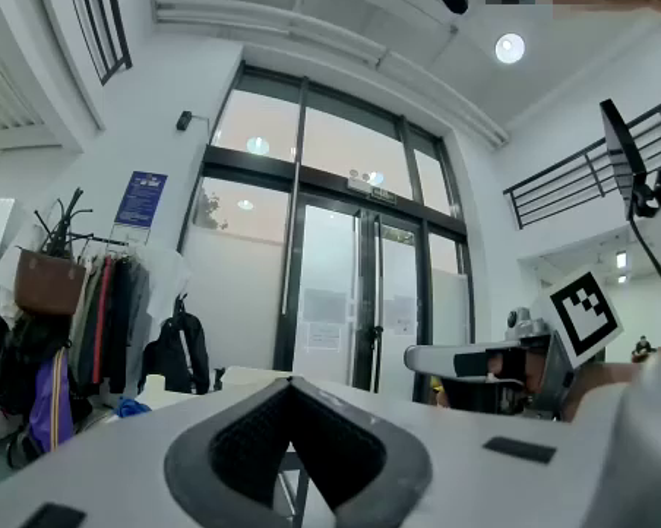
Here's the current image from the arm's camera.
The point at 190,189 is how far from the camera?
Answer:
approximately 1.61 m
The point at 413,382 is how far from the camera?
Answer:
approximately 2.26 m
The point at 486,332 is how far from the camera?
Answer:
approximately 2.66 m
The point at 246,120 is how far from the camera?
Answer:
approximately 2.14 m
